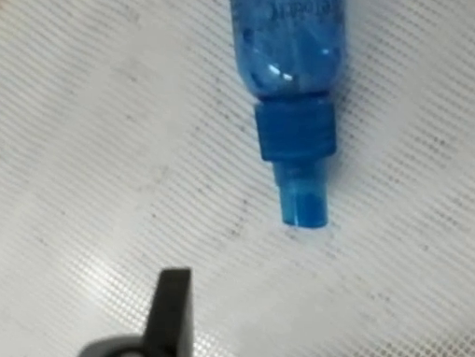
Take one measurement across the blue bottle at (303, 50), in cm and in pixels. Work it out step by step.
Actual size ≈ 3.0 cm
Edges: (237, 55), (345, 48)
Size in pixels = sqrt((345 - 237)^2 + (55 - 48)^2) = 108 px
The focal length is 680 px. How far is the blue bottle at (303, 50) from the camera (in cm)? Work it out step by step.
Distance from the camera = focal length * actual size / size in pixels = 680 * 3.0 / 108 = 18.9 cm
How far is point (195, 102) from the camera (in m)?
0.219
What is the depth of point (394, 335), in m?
0.222
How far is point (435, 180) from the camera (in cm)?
20.8
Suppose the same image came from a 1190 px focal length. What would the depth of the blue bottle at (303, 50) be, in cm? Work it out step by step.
Distance from the camera = focal length * actual size / size in pixels = 1190 * 3.0 / 108 = 33.1 cm
